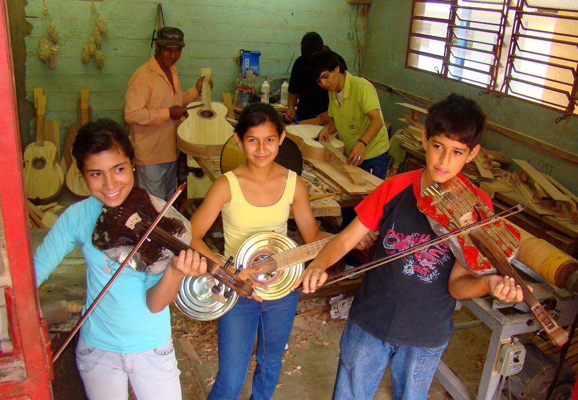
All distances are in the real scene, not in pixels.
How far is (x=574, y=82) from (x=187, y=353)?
4375mm

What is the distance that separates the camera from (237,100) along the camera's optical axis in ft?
24.1

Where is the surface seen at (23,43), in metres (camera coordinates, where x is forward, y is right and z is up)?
(6.56, -3.60, 2.12)

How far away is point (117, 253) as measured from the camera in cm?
188

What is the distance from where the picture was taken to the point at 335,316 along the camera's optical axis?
4.27 m

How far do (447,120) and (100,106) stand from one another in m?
6.44

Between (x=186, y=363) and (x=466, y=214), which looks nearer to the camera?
(x=466, y=214)

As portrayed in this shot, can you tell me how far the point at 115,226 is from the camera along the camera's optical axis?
1.88m

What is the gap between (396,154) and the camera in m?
7.09

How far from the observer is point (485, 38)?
596 centimetres

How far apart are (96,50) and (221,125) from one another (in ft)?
10.4

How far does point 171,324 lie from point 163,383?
205cm

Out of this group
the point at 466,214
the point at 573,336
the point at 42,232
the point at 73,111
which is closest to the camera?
the point at 466,214

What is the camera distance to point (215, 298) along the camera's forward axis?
2.27 meters

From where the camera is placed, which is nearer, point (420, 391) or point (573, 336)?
point (420, 391)

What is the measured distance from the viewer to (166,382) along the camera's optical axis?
81.5 inches

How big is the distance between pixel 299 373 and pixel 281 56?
18.5 feet

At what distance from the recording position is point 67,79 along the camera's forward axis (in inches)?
273

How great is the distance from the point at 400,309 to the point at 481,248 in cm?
48

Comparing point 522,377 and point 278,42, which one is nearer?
point 522,377

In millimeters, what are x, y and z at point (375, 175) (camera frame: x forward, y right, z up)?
(4781, 854, 239)

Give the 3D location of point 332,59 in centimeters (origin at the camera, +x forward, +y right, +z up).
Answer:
(435, 39, 126)

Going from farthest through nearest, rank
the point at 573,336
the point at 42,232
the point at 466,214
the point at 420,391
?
the point at 42,232 > the point at 573,336 > the point at 420,391 > the point at 466,214
